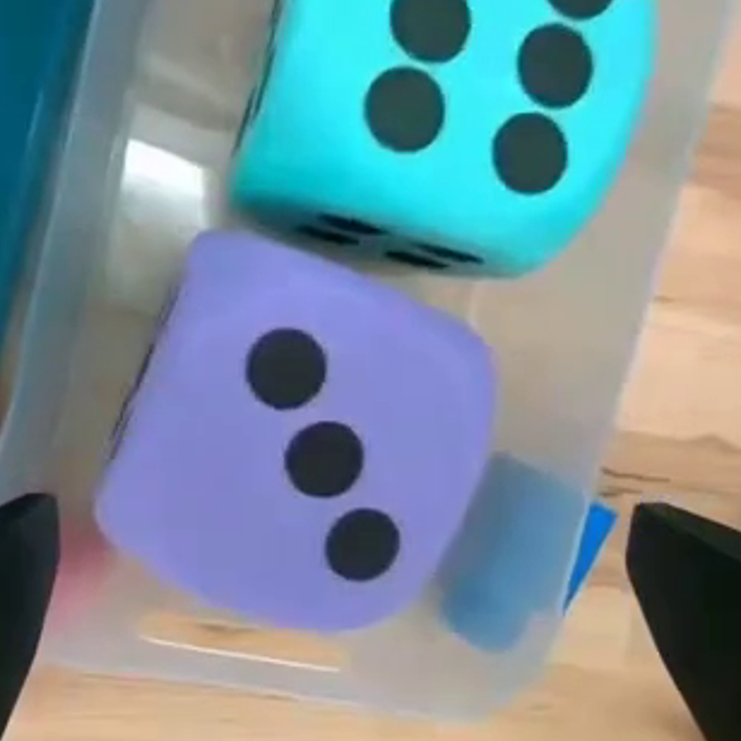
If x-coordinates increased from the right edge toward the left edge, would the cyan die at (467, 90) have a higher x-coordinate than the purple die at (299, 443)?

no

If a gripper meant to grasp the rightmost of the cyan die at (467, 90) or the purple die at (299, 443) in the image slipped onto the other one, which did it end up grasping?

the purple die

